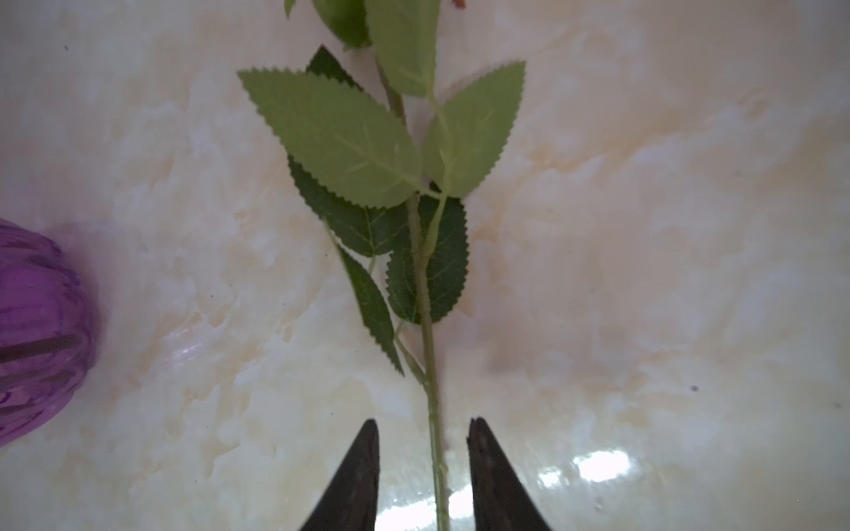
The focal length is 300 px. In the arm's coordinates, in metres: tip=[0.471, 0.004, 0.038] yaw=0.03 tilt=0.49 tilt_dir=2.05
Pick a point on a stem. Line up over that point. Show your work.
Stem: pixel (420, 259)
Spot straight below the gripper: (432, 401)
Error right in the image ≈ -0.002 m
Error up in the image ≈ 0.052 m
Image right, in the arm's axes = (cos(yaw), sin(yaw)) = (cos(0.03), sin(0.03)) = (1.000, 0.030)
Image up, in the arm's axes = (-sin(yaw), cos(yaw)) = (-0.030, 1.000)
Move = error right × image right + error up × image up = -0.002 × (1.000, 0.030) + 0.052 × (-0.030, 1.000) = (-0.004, 0.052) m
New position = tip + move = (0.471, 0.004) + (-0.004, 0.052) = (0.467, 0.056) m
Length of the move = √((-0.004)² + 0.052²) = 0.052 m
Lined up to begin with (within 0.02 m)? 0.052 ≥ 0.02, so no
